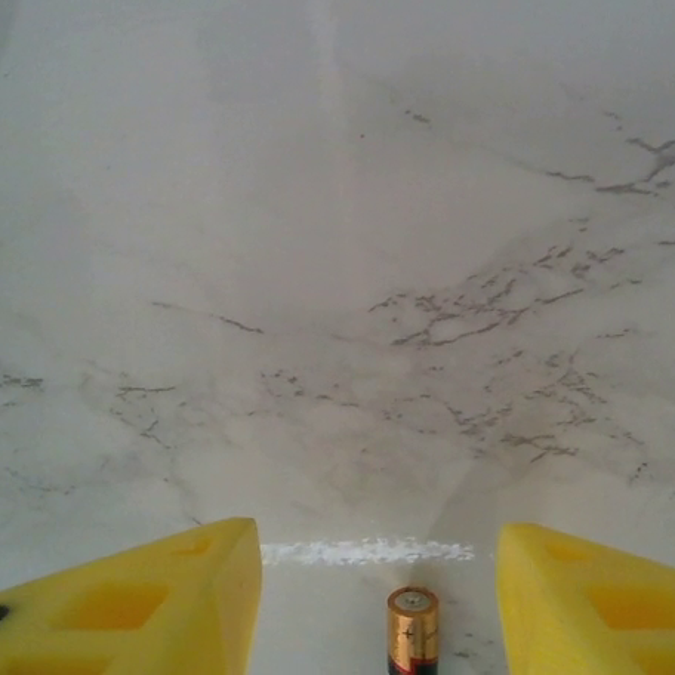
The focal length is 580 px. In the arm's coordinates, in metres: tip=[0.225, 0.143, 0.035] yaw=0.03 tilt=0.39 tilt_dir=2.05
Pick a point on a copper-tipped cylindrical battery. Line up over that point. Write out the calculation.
Copper-tipped cylindrical battery: at (413, 607)
Spot straight below the gripper: (402, 491)
Error right in the image ≈ 0.003 m
Error up in the image ≈ -0.022 m
Image right, in the arm's axes = (cos(yaw), sin(yaw)) = (cos(0.03), sin(0.03)) = (1.000, 0.030)
Image up, in the arm's axes = (-sin(yaw), cos(yaw)) = (-0.030, 1.000)
Move = error right * image right + error up * image up = 0.003 * (1.000, 0.030) + (-0.022) * (-0.030, 1.000) = (0.004, -0.022) m
Target = tip + move = (0.225, 0.143) + (0.004, -0.022) = (0.229, 0.121) m
Distance to move = sqrt(0.004^2 + (-0.022)^2) = 0.022 m
Lined up before moving (within 0.02 m)? 0.022 >= 0.02, so no
